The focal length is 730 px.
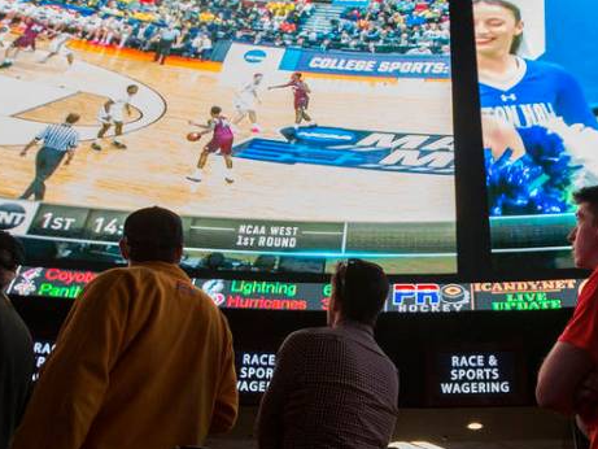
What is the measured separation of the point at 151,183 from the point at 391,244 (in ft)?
5.98

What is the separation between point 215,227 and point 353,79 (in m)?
2.00

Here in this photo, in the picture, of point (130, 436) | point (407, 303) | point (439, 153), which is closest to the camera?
point (130, 436)

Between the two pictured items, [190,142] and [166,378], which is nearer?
[166,378]

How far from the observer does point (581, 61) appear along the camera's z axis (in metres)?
6.00

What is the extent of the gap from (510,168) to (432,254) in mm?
1019

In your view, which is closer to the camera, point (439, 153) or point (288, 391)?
point (288, 391)

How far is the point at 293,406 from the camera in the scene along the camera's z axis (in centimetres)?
170

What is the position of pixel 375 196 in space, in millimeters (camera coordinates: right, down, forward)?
(590, -213, 5570)

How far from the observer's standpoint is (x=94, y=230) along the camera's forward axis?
5320 mm

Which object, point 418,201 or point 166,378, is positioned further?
point 418,201

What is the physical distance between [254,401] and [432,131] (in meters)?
2.69

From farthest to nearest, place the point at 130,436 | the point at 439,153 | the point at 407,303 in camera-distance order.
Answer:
the point at 439,153
the point at 407,303
the point at 130,436

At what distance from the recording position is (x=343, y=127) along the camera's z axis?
6.08 m

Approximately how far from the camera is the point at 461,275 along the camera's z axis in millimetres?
4980

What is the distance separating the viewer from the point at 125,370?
1696mm

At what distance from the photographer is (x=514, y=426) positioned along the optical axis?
6187mm

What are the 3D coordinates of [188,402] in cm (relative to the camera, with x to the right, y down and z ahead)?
(-25, 41, 174)

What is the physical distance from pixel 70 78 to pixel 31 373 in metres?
4.91

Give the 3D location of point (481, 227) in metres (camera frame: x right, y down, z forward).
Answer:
(1.34, 0.02, 5.23)

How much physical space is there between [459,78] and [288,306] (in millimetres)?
2740

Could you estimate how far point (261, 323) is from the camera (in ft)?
15.7

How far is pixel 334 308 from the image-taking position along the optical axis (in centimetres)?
192
